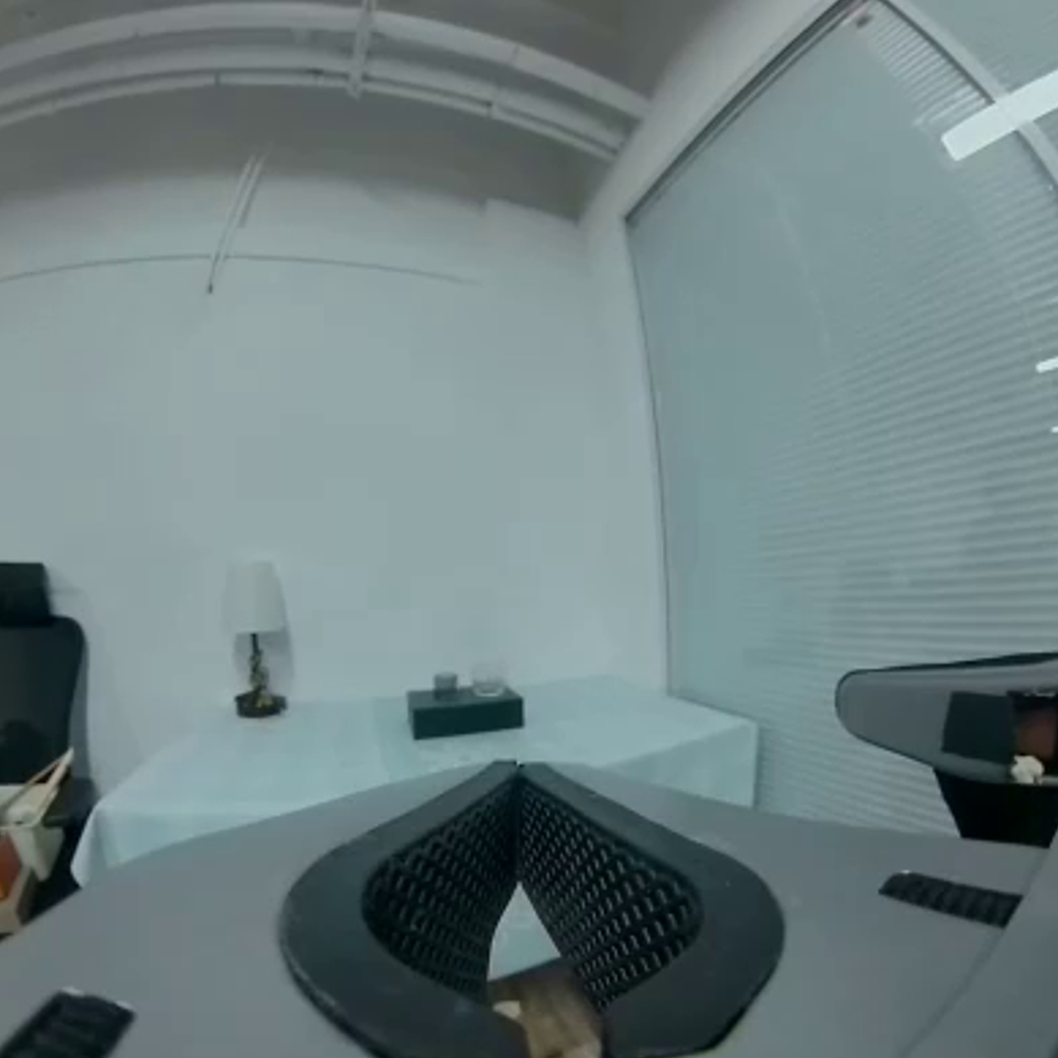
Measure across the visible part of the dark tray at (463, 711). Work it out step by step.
True size: about 24.4 cm
Opposite edges: (409, 716), (523, 710)
Size in the image = sqrt((523 - 409)^2 + (716 - 710)^2) = 114 px
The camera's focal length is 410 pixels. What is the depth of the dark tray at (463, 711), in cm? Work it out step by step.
Depth = focal length * true size / size in the image = 410 * 24.4 / 114 = 87.8 cm
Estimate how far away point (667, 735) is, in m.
0.785
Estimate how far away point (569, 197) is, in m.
1.481
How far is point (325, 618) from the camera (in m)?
1.062
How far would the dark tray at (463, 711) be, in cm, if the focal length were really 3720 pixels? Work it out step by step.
Depth = focal length * true size / size in the image = 3720 * 24.4 / 114 = 796.2 cm
